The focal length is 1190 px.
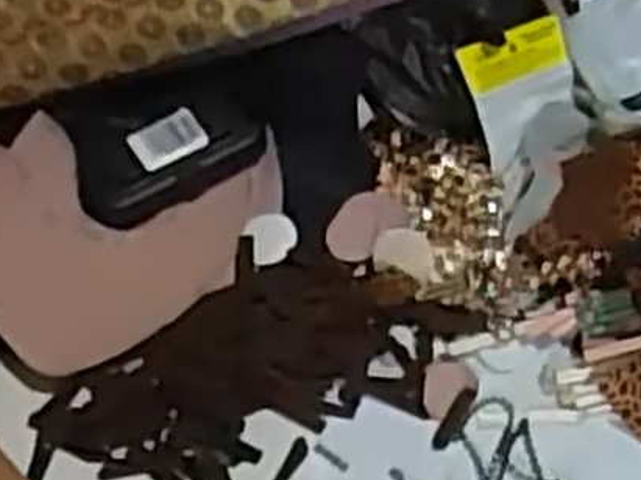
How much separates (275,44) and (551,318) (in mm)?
240

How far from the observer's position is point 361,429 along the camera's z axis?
0.677 meters

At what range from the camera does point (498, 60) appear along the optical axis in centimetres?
71.2

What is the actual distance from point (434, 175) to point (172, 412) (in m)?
0.206

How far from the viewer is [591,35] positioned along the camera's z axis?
755mm

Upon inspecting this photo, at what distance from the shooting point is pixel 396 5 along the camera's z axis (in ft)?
2.402

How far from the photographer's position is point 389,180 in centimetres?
73.2

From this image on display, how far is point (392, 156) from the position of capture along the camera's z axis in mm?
735

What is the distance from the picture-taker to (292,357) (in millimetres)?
689

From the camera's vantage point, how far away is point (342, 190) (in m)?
0.746

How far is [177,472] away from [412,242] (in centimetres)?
18.8

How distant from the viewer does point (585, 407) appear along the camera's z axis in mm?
673

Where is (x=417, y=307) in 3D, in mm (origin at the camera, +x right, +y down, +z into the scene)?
(58, 40, 701)

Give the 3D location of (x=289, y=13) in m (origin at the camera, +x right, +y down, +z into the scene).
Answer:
(-0.018, -0.139, 0.738)

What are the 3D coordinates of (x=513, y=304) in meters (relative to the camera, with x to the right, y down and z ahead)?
(0.114, 0.038, 0.693)

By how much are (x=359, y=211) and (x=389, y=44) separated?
10.3 cm

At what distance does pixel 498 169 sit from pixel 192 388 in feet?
0.714

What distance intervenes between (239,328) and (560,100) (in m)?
0.238
